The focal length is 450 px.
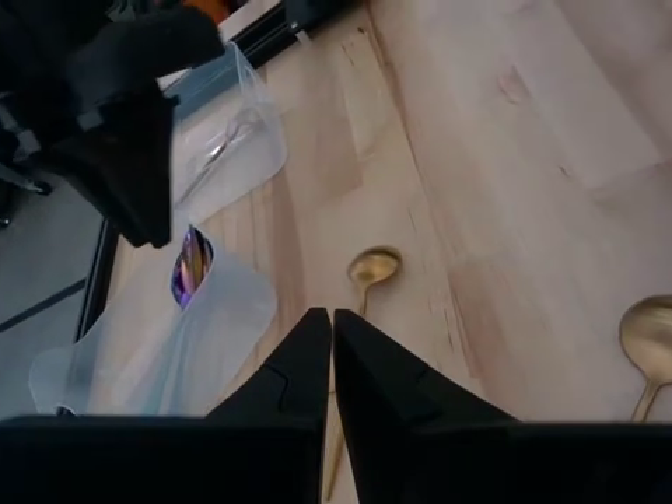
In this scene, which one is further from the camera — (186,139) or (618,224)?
(186,139)

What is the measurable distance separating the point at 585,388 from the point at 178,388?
0.307 m

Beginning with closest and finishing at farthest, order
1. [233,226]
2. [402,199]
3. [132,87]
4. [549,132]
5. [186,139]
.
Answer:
[132,87] → [549,132] → [402,199] → [233,226] → [186,139]

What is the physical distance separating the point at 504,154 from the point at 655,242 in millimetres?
110

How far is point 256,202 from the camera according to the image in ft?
1.477

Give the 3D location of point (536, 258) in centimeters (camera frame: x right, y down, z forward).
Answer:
(12.0, 0.4, 28.4)

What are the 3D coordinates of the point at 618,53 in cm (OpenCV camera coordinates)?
(18.8, -13.3, 32.1)

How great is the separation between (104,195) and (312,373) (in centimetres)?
20.7

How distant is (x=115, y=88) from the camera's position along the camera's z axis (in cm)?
15.4

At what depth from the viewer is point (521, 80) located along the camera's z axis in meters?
0.353

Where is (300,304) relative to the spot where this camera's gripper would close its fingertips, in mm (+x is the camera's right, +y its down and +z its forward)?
(-29, 22, 252)

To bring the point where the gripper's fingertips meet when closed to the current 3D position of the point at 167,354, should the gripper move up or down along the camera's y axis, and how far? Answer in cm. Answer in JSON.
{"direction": "down", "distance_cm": 7.7}

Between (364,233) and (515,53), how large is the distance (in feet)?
0.600

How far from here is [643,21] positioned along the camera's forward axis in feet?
1.057

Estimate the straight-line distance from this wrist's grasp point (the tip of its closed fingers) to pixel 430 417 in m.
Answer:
0.051

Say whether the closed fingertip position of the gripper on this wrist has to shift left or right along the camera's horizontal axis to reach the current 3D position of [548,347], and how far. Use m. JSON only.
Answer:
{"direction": "right", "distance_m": 0.115}

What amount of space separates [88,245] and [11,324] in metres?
0.697

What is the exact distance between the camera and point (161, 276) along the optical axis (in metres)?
0.476

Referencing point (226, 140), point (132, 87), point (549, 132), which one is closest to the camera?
point (132, 87)

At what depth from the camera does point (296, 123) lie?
1.563 feet

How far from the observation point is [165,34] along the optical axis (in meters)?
0.157

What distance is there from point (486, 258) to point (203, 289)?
0.252 m

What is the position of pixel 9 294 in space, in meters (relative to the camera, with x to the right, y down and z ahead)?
(-2.105, 0.276, 2.720)

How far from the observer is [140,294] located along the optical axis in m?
0.481

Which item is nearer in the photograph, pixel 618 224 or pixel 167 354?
pixel 618 224

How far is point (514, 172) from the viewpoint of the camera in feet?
1.045

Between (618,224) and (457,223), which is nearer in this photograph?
(618,224)
